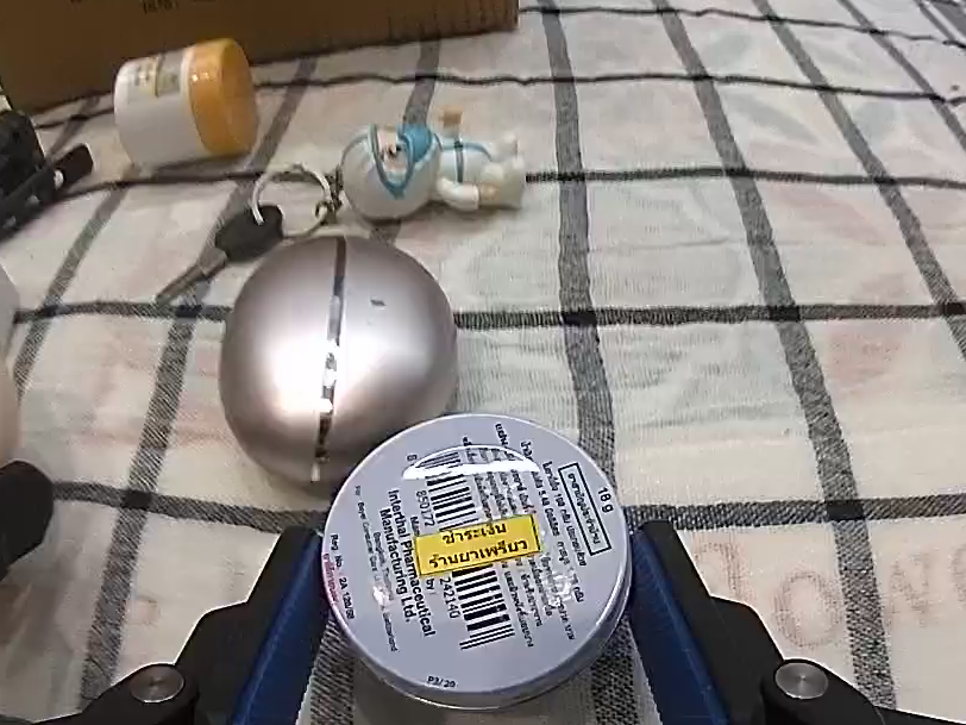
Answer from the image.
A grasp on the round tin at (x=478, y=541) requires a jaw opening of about 0.047 m.
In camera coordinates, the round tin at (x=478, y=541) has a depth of 0.111 m.
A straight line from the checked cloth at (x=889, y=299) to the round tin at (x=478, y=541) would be 0.139 m long.
